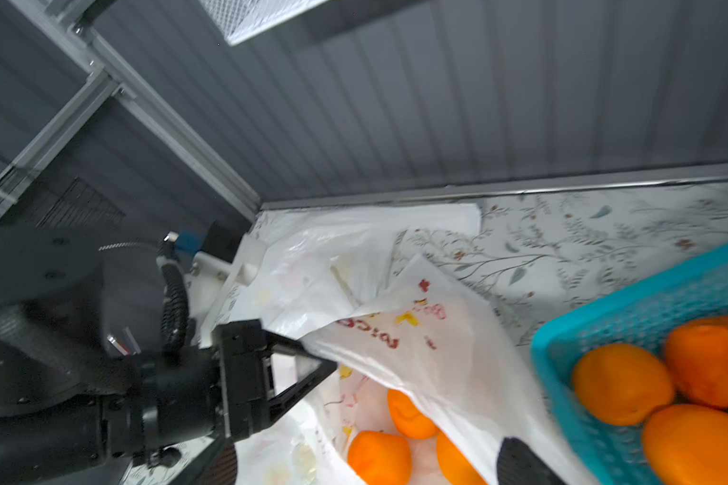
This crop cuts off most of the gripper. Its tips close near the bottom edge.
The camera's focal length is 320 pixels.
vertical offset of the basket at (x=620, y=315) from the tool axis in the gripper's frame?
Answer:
7.1 cm down
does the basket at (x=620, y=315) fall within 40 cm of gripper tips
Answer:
yep
